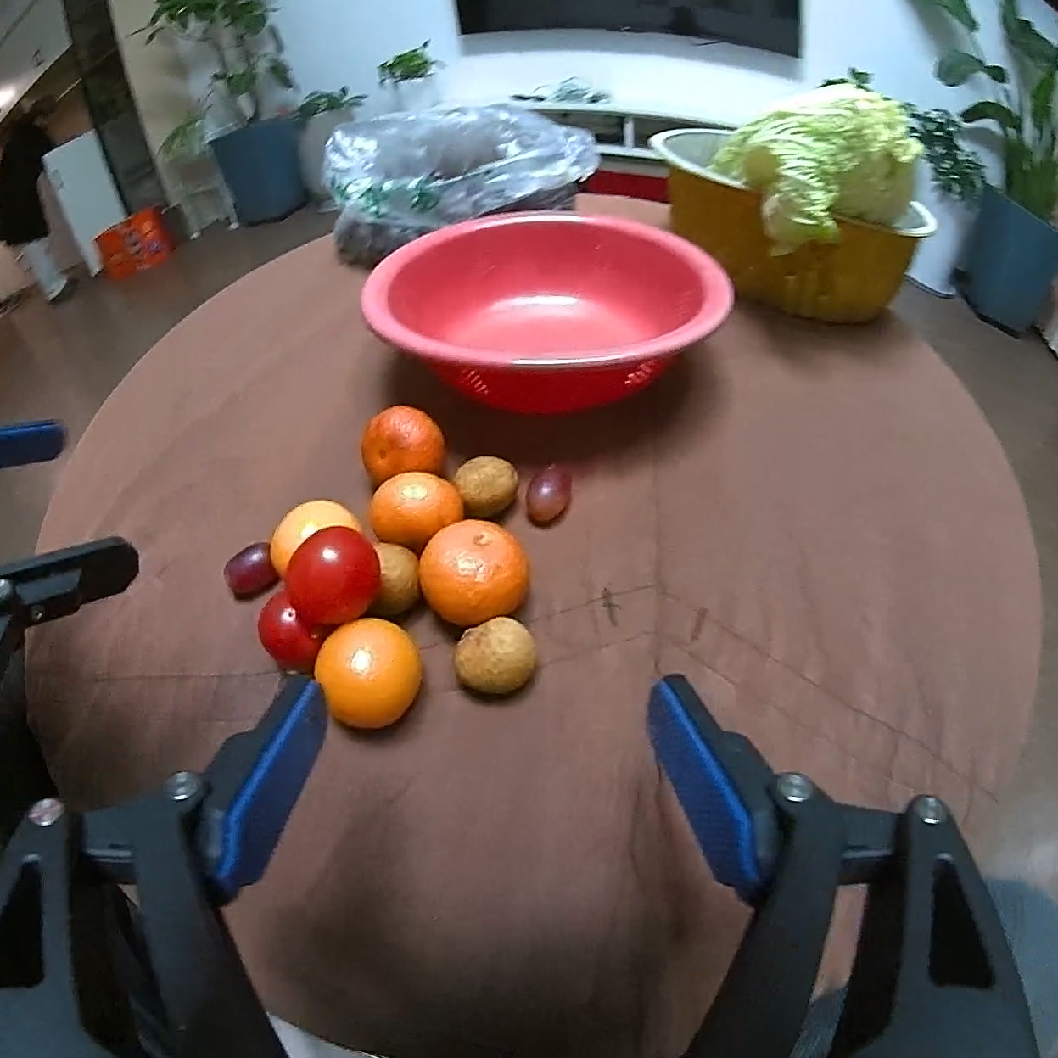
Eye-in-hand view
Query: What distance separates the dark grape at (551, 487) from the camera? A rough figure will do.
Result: 8 inches.
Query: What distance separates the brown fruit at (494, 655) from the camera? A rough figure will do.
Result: 6 inches.
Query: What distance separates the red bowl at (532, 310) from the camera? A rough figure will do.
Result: 12 inches.
